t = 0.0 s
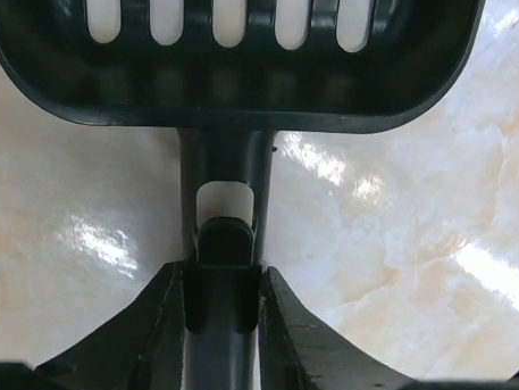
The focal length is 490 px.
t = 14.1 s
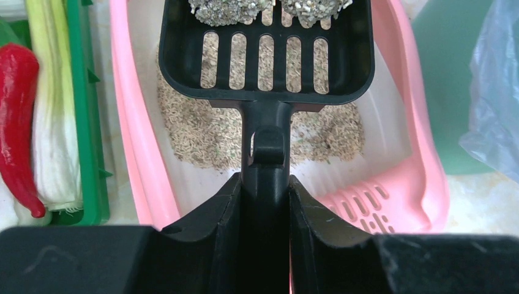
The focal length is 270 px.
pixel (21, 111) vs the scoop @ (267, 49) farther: pixel (21, 111)
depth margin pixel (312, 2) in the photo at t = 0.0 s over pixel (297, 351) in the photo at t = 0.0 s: 0.038 meters
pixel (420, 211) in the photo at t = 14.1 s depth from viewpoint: 0.220 meters
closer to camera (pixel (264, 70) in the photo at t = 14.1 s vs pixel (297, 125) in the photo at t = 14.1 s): pixel (264, 70) in the photo at t = 14.1 s
